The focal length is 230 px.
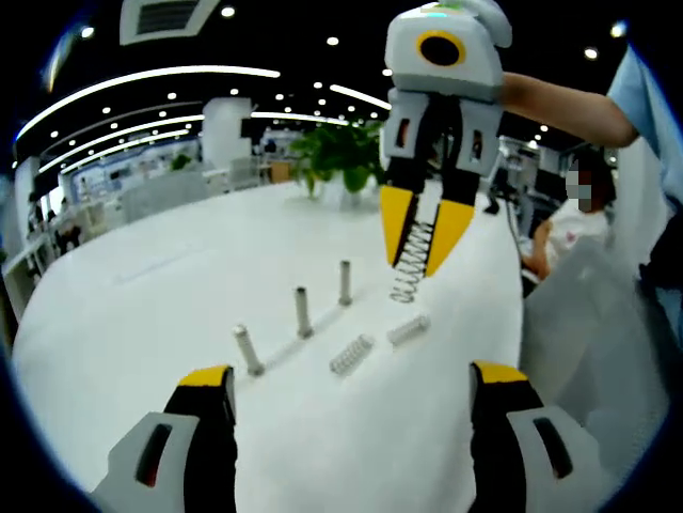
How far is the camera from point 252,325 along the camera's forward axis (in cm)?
24.0

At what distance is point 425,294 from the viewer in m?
0.310

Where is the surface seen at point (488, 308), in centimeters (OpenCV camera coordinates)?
(20.2, 6.7, 27.9)

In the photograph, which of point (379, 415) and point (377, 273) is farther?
point (377, 273)

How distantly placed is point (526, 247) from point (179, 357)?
1318mm

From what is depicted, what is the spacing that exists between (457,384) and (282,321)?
0.202 m

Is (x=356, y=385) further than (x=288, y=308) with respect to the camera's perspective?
No

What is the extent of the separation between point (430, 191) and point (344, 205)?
66.2 centimetres

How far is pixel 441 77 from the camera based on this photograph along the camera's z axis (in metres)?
0.098

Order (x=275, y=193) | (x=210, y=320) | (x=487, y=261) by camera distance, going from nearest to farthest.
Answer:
(x=210, y=320), (x=487, y=261), (x=275, y=193)

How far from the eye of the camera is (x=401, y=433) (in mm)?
138

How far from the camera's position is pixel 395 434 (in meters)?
0.137

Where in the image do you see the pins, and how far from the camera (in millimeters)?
[304,310], 217 millimeters

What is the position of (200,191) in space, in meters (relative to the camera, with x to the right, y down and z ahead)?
(-0.719, -0.339, 0.894)

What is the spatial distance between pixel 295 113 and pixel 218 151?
224.9 cm

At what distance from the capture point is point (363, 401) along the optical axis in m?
0.167

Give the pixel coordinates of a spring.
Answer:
(404,290)

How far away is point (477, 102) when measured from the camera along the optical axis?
10.7cm

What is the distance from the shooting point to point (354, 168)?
60.5cm
